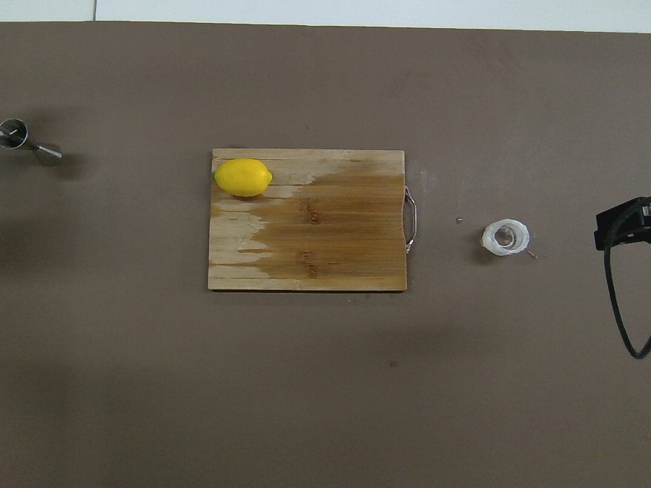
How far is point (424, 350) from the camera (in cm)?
85.5
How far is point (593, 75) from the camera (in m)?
0.927
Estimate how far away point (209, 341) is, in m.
0.855
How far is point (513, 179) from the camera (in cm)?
89.3
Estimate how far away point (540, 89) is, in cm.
92.1
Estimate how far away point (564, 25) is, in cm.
93.5
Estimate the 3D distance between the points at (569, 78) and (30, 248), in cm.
100.0
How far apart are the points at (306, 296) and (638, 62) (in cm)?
74.2
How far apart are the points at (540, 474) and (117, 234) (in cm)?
81.1
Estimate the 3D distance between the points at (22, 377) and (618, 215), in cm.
87.1
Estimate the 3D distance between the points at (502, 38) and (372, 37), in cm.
24.0
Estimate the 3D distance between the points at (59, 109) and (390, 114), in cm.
59.0
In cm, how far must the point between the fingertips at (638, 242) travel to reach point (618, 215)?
10.4
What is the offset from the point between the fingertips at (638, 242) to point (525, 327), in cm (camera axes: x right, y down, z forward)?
1.1, 15.6, 30.7
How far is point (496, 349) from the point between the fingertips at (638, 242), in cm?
36.3
